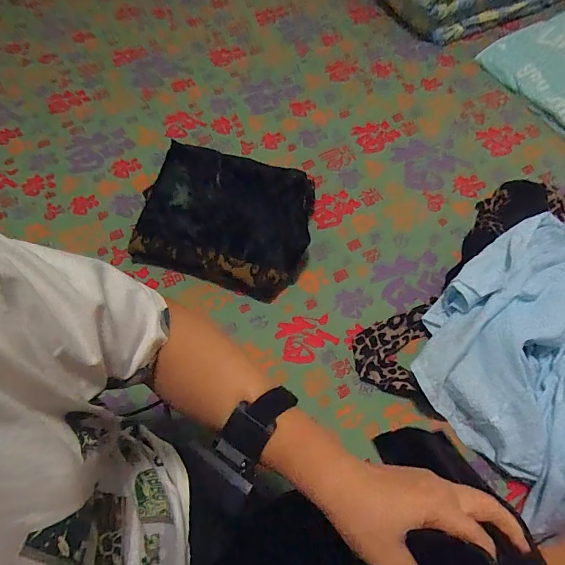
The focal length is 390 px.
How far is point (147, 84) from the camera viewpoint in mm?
1006

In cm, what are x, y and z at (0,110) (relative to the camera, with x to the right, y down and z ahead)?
(-72.1, -43.8, 100.2)

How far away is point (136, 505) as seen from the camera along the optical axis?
1.198ft

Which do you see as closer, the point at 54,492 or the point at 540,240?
the point at 54,492

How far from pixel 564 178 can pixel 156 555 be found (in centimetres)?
99.3

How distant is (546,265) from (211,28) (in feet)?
3.361

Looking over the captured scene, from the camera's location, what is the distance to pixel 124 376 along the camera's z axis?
29.4 centimetres

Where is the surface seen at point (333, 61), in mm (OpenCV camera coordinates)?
(128, -555, 1011)

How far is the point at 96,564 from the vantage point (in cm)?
30.3

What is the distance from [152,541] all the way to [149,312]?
8.79 inches

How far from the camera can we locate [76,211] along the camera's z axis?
80.6 cm

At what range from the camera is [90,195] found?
2.631ft

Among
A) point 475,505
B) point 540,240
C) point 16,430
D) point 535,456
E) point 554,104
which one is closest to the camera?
point 16,430

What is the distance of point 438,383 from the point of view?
555 mm

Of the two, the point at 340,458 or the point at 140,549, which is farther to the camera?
the point at 140,549

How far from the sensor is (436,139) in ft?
3.015

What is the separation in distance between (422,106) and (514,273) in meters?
0.556

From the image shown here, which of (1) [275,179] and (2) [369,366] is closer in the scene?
(2) [369,366]

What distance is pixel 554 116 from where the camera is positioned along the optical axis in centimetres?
92.4

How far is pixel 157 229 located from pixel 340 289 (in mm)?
341

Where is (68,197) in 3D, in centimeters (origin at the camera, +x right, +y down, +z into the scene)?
(-44.8, -17.6, 81.6)

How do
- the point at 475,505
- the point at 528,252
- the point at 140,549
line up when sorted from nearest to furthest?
1. the point at 475,505
2. the point at 140,549
3. the point at 528,252

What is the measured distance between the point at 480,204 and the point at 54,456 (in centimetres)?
83.2
